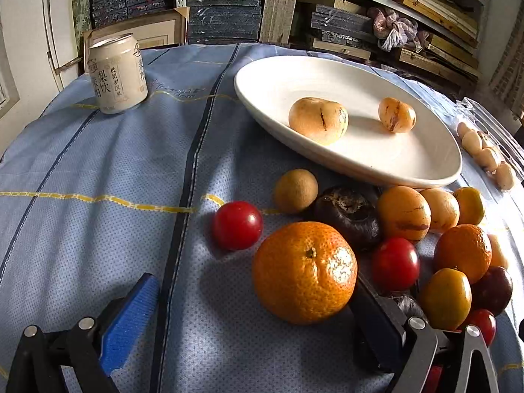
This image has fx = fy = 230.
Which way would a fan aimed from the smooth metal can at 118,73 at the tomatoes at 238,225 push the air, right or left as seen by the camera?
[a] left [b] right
b
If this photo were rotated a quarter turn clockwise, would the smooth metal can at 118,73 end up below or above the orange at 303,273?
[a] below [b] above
b
